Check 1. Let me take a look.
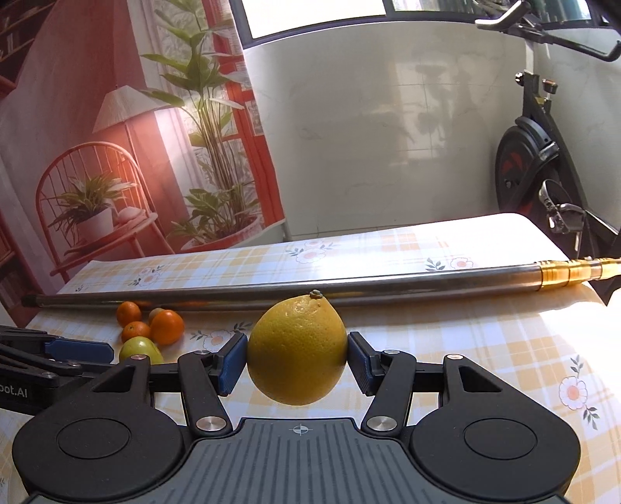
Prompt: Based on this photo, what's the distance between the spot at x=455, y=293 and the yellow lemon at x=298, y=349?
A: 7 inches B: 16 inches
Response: A

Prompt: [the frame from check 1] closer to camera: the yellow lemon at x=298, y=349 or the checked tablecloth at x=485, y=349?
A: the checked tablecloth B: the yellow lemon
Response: B

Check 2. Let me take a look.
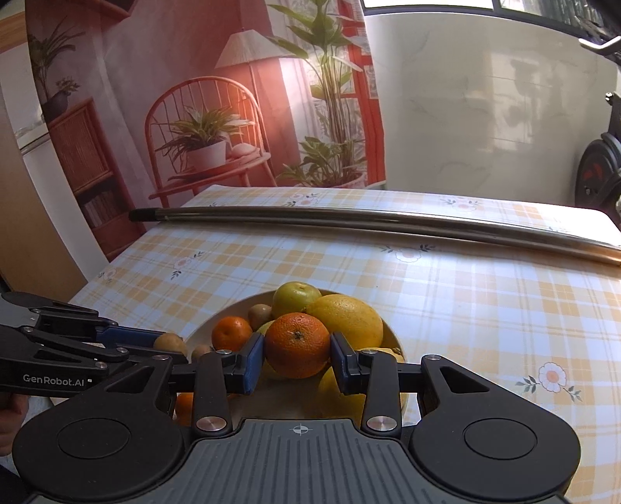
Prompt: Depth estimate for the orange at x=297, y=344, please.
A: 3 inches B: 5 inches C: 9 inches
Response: B

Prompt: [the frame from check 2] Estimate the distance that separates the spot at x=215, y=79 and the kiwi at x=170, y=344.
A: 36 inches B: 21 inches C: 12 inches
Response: A

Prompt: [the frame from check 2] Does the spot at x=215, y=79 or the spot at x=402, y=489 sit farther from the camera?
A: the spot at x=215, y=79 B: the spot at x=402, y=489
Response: A

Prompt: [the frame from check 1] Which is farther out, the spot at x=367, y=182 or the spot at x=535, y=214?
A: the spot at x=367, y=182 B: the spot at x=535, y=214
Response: A

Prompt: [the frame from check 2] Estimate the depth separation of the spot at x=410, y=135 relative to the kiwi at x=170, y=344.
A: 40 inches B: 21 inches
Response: A

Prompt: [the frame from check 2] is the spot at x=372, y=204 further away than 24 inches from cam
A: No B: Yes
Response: A

